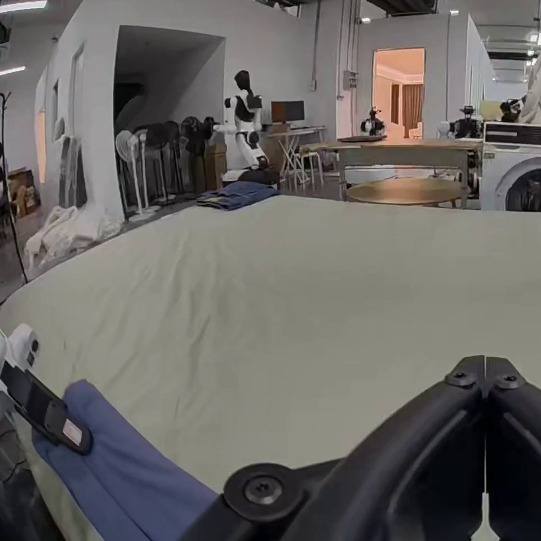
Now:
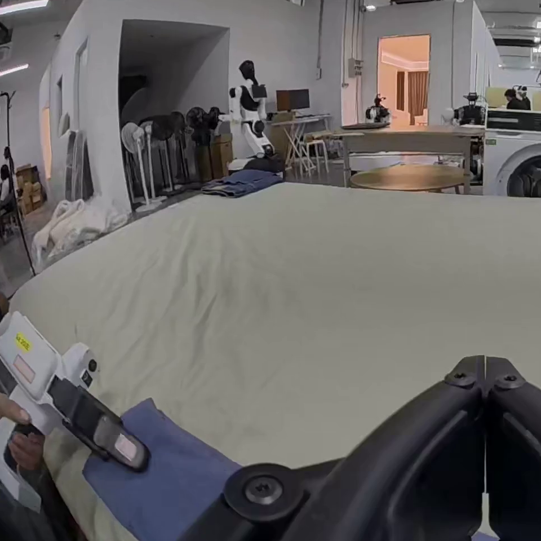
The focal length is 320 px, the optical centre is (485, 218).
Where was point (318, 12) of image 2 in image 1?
[313, 23]
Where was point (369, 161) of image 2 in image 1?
[364, 174]
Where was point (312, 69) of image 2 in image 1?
[307, 80]
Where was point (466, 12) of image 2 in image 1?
[462, 25]
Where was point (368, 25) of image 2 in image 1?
[363, 37]
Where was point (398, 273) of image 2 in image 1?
[402, 292]
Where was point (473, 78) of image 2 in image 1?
[468, 91]
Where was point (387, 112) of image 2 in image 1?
[382, 125]
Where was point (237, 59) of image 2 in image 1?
[232, 69]
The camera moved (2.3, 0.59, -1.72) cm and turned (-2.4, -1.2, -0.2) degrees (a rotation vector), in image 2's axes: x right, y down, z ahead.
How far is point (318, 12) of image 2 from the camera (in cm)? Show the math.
Same point in image 1: (313, 23)
Lens distortion: too large to triangulate
Estimated depth ≈ 490.9 cm
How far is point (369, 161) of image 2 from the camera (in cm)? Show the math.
Same point in image 1: (364, 174)
Lens distortion: too large to triangulate
Estimated depth ≈ 366.9 cm
